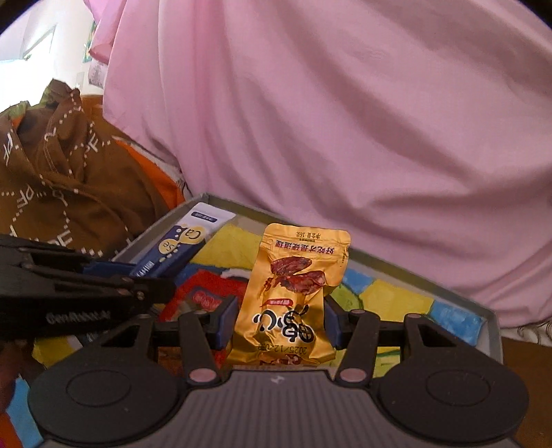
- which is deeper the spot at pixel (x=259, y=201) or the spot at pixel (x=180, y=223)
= spot at pixel (x=259, y=201)
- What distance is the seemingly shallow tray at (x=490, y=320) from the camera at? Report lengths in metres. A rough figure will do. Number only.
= 0.18
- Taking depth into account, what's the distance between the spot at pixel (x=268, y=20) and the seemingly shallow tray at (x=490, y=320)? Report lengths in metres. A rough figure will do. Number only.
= 0.40
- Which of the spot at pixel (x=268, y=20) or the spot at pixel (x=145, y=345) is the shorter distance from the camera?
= spot at pixel (x=145, y=345)
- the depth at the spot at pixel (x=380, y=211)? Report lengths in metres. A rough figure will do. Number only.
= 0.23
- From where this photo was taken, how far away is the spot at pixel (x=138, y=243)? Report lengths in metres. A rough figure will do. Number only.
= 0.22
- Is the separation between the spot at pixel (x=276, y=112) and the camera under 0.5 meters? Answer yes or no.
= Yes.
